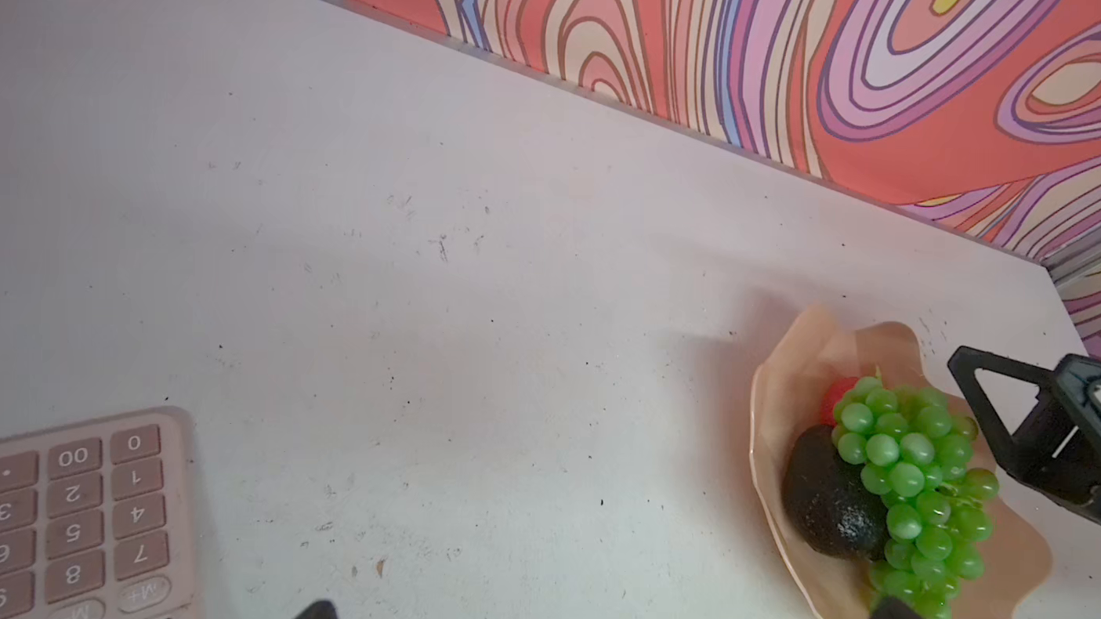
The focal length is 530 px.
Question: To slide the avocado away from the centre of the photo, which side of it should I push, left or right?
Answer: left

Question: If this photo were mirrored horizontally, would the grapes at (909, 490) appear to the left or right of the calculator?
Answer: left

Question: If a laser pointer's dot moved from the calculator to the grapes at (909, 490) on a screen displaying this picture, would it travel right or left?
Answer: right

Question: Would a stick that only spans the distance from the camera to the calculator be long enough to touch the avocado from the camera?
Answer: no

